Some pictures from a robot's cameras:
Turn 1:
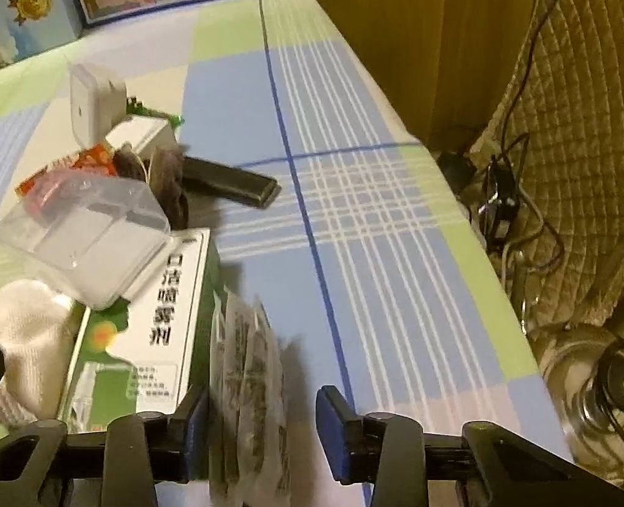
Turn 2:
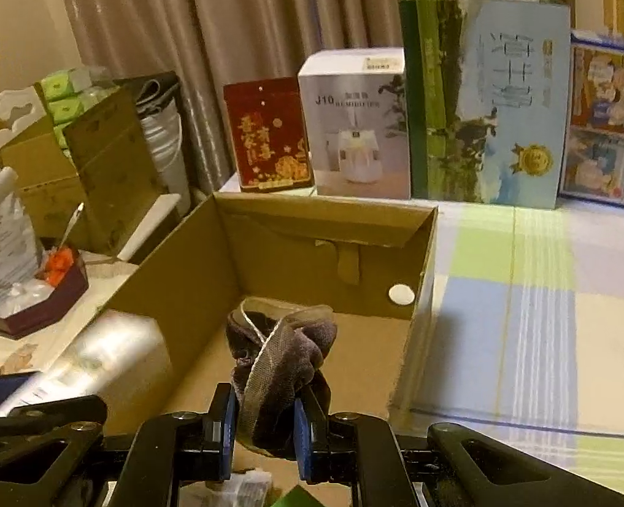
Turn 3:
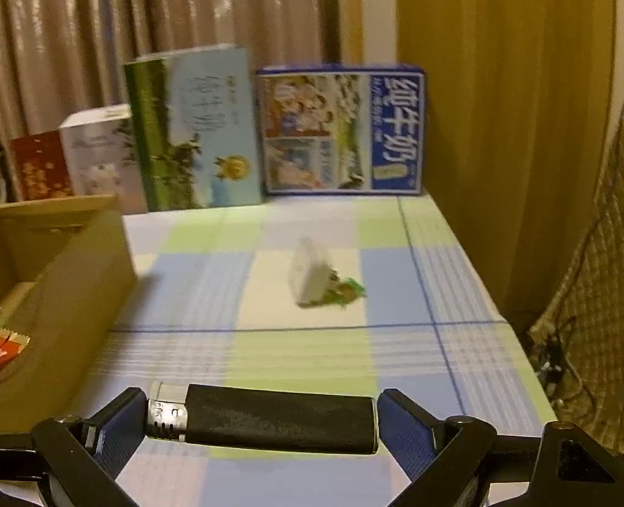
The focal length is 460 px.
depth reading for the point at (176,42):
149.2cm.
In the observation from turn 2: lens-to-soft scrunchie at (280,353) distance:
13.1cm.
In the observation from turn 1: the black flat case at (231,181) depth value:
28.1cm.
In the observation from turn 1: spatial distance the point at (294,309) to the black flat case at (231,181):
9.9cm.
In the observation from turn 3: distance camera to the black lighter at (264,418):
13.2cm.
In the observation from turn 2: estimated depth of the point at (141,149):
138.4cm.
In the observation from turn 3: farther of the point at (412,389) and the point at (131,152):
The point at (131,152).
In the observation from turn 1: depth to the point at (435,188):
28.4cm.
